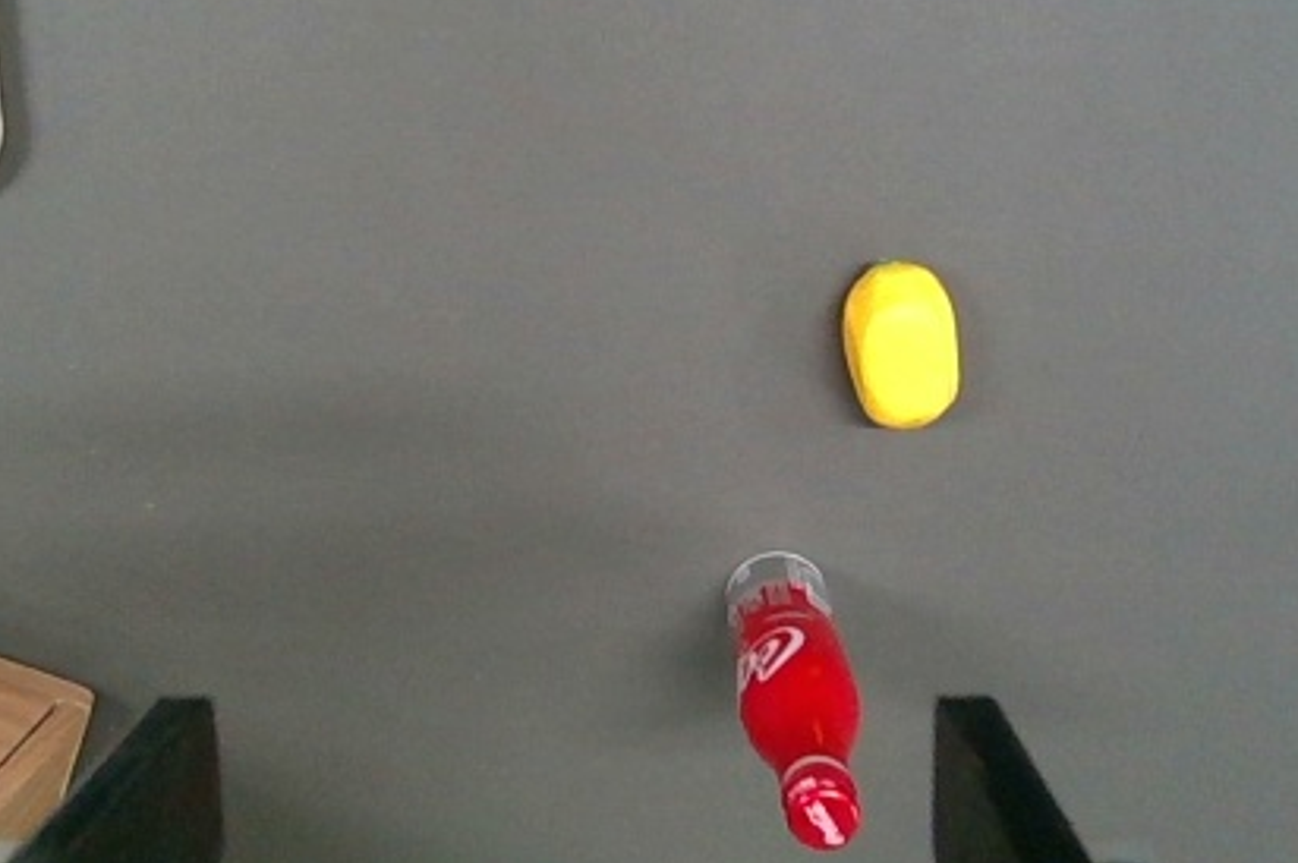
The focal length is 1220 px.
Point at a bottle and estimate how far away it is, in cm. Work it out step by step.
Pixel: (795, 681)
Edges: (743, 715), (856, 687)
Apparent span = sqrt((856 - 743)**2 + (715 - 687)**2) = 116 px
Real span ~ 4.9 cm
Distance from the camera = focal length * real span / apparent span = 1220 * 4.9 / 116 = 51.5 cm
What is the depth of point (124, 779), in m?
0.119
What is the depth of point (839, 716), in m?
0.493
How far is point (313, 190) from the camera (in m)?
0.583
